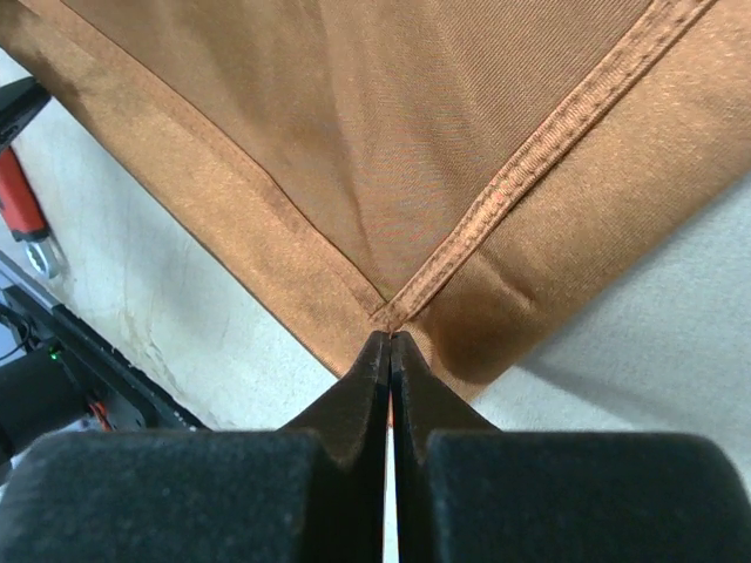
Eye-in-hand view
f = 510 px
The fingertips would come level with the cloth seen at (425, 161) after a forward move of 2.5 cm.
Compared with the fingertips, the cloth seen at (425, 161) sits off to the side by 0.9 cm right.
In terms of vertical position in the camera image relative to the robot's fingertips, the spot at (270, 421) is further down.
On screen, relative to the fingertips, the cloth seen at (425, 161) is higher.
